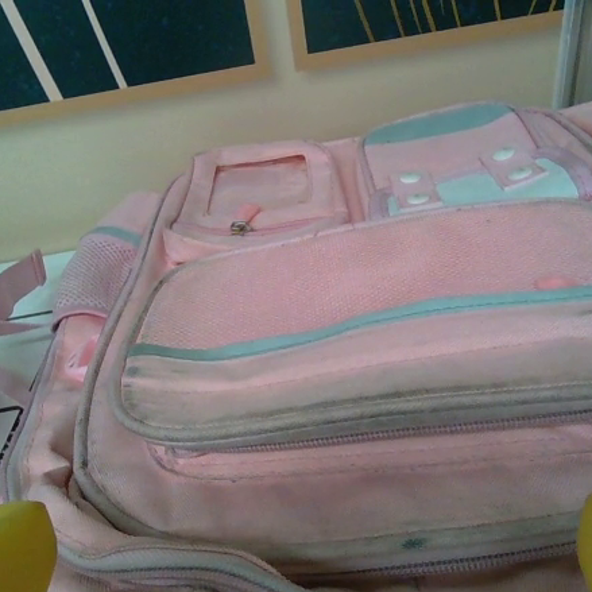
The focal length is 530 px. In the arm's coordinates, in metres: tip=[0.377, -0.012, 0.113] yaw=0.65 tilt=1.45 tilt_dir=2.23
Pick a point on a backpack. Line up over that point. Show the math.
Backpack: at (348, 371)
Spot straight below the gripper: below the picture
Error right in the picture ≈ 0.010 m
Error up in the picture ≈ 0.091 m
Picture right, in the arm's axes = (cos(yaw), sin(yaw)) = (cos(0.65), sin(0.65)) = (0.796, 0.605)
Picture up, in the arm's axes = (-sin(yaw), cos(yaw)) = (-0.605, 0.796)
Move = error right × picture right + error up × picture up = 0.010 × (0.796, 0.605) + 0.091 × (-0.605, 0.796) = (-0.047, 0.078) m
New position = tip + move = (0.377, -0.012) + (-0.047, 0.078) = (0.330, 0.066) m
Distance to move = √((-0.047)² + 0.078²) = 0.091 m
Lined up before moving (within 0.02 m)? 0.091 ≥ 0.02, so no
